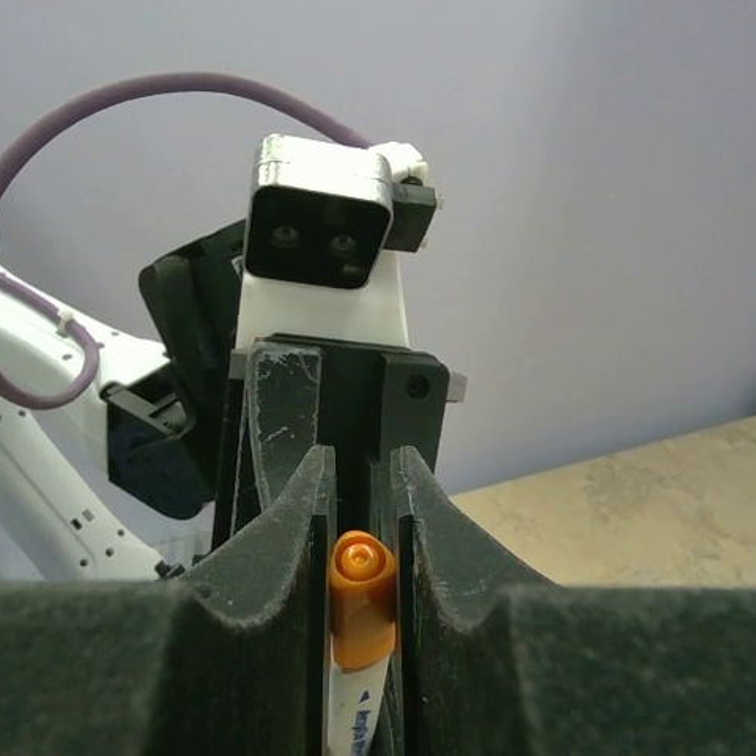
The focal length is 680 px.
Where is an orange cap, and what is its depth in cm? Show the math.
Position in the image: (364, 567)
Edge pixels: (362, 531), (362, 667)
Apparent span = 667 - 531 = 136 px
Physical span ≈ 2.5 cm
Distance = focal length · physical span / apparent span = 680 · 2.5 / 136 = 12.5 cm
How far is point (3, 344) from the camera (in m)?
0.36
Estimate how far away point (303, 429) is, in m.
0.20
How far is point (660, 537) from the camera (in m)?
0.66
